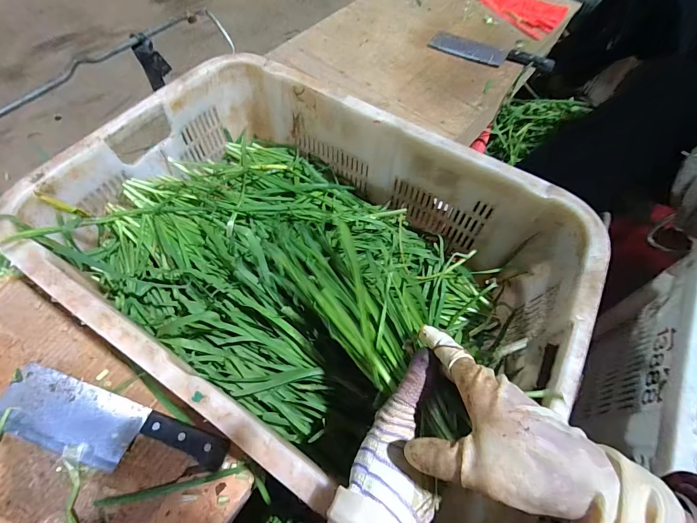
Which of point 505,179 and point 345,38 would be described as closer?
point 505,179

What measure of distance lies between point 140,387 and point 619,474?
45.5 centimetres

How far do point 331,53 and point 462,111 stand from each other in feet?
1.009

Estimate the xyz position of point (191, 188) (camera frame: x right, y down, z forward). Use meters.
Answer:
(-0.236, -0.110, 0.515)

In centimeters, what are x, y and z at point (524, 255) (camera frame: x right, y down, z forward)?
(28.7, -0.9, 55.7)

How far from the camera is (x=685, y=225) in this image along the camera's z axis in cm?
44.3

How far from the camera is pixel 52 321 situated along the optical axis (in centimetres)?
44.3

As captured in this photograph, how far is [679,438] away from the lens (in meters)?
0.327

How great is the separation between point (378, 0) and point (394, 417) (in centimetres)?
96.0

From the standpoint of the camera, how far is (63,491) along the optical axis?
357 millimetres

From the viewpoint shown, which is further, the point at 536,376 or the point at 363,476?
the point at 536,376

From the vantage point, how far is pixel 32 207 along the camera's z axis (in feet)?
1.419

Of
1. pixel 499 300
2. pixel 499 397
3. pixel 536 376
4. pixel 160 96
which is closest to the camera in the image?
pixel 499 397

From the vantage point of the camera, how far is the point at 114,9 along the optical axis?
4.080 ft

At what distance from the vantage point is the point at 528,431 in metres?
0.211

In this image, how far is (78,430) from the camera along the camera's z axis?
37.0 centimetres

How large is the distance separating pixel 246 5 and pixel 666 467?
1.602 m

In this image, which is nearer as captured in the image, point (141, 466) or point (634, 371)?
point (141, 466)

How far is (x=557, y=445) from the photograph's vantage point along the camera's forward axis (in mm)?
204

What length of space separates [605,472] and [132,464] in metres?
0.428

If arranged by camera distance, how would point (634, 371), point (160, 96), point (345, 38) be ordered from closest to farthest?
point (634, 371), point (160, 96), point (345, 38)

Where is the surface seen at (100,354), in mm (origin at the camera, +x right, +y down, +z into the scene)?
(-310, 116, 427)

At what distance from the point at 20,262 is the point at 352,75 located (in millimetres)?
626
